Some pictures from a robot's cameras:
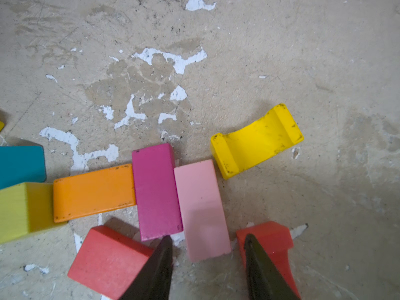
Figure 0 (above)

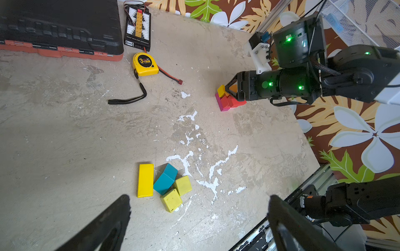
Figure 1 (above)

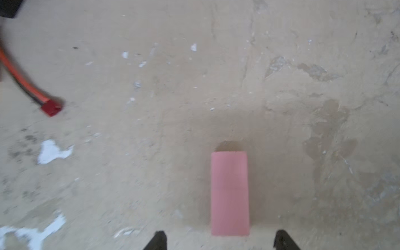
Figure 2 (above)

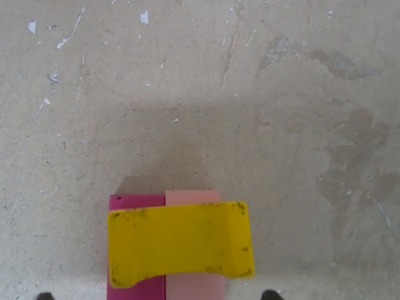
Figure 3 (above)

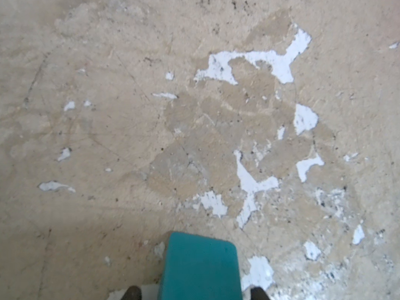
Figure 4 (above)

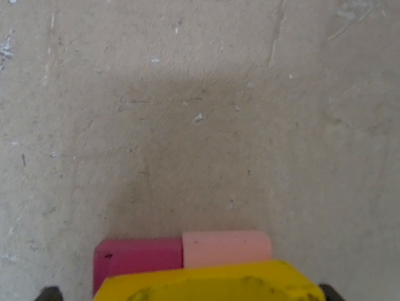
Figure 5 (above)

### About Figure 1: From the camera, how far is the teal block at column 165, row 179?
From where the picture was taken, the teal block at column 165, row 179 is about 290 millimeters away.

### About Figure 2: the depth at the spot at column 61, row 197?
Looking through the camera, the spot at column 61, row 197 is about 177 millimeters away.

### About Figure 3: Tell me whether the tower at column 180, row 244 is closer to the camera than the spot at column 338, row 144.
Yes.

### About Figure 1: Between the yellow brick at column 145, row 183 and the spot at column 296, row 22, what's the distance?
The straight-line distance between the yellow brick at column 145, row 183 and the spot at column 296, row 22 is 381 millimeters.

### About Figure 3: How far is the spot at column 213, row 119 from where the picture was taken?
Seen from the camera, the spot at column 213, row 119 lies at a depth of 166 millimeters.

